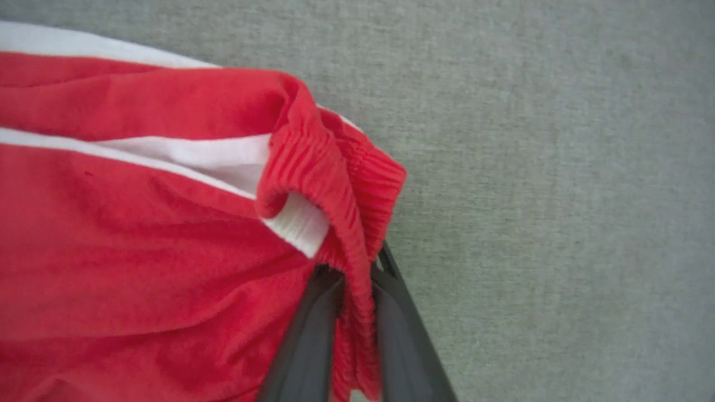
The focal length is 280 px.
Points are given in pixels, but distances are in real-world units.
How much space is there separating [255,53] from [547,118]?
0.410 feet

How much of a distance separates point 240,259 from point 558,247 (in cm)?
13.5

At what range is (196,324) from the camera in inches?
3.77

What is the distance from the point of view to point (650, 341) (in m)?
0.14

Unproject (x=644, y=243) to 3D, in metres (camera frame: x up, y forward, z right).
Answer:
(-0.022, 0.133, 0.146)

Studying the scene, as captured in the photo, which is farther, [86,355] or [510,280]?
[510,280]

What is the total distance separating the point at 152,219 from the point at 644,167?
0.22 metres

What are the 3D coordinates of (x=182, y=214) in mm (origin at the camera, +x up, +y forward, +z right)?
(-5, 90, -57)

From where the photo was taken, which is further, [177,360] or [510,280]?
[510,280]

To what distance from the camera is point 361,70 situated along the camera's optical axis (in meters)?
0.11

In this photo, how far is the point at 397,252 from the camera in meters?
0.11

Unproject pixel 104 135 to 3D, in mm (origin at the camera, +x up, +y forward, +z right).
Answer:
(21, 89, -83)

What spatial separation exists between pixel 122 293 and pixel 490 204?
14.1 cm

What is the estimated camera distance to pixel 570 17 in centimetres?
12.3

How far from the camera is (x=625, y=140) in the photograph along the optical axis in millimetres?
129

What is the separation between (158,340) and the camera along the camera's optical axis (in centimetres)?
9.5

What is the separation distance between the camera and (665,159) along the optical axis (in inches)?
5.30

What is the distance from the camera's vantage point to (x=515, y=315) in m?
0.12

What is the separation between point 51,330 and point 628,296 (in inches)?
9.64

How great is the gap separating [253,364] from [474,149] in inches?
4.67

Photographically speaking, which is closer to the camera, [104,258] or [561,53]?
[104,258]
